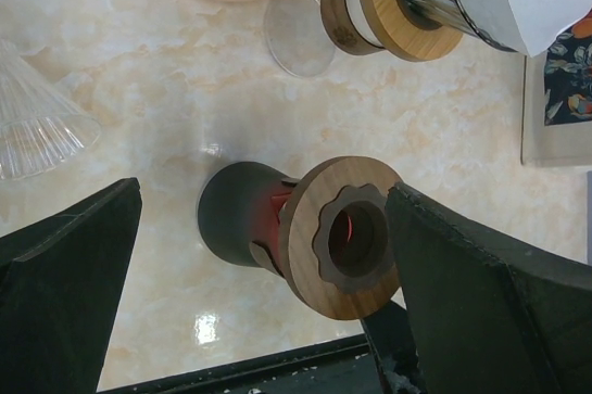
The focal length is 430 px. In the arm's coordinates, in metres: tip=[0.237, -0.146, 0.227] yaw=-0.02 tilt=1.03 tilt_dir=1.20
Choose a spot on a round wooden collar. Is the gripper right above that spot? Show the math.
Round wooden collar: pixel (412, 37)
Spot straight below the gripper: (129, 179)
Gap right in the image ≈ 0.150 m
Gap up in the image ≈ 0.095 m
Image right, in the arm's axes = (cos(yaw), sin(yaw)) = (cos(-0.02), sin(-0.02)) = (1.000, -0.020)
Image up, in the arm's axes = (-sin(yaw), cos(yaw)) = (0.020, 1.000)
Move = gap right · image right + gap up · image up = 0.150 · (1.000, -0.020) + 0.095 · (0.020, 1.000) = (0.152, 0.092) m
New position = tip + move = (0.237, -0.146) + (0.152, 0.092) = (0.389, -0.054) m
Length of the move = √(0.152² + 0.092²) = 0.178 m
Lined up (within 0.02 m)? 0.178 ≥ 0.02, so no
